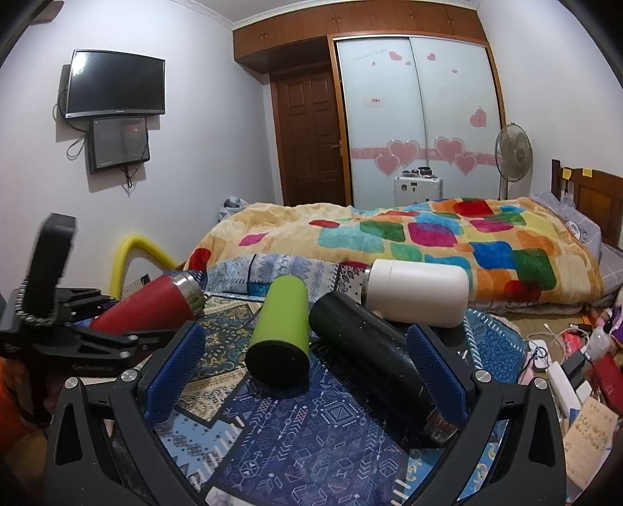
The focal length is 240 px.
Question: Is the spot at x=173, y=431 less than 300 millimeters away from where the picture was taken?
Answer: Yes.

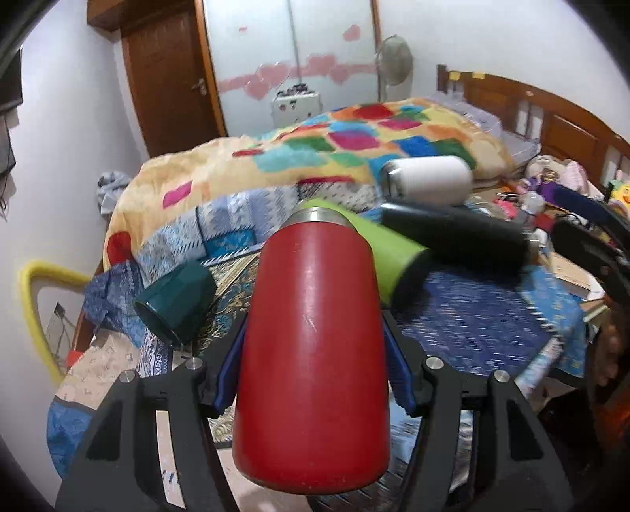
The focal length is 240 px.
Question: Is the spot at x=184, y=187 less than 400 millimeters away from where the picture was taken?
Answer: No.

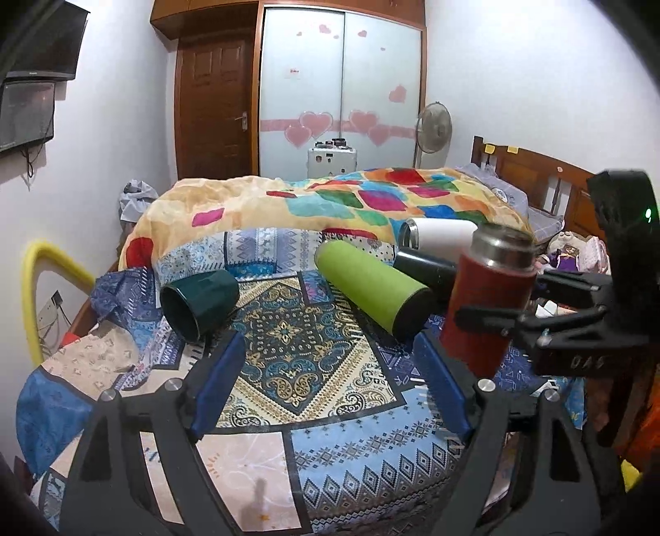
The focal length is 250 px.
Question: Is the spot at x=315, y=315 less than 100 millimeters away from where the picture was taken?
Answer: No.

